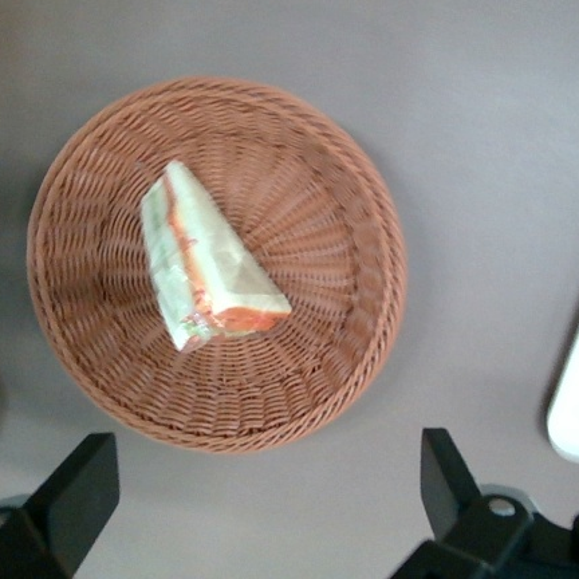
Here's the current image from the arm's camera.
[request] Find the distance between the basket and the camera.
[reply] Close to 42.3 cm.
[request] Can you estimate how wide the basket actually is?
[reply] About 28.9 cm across.
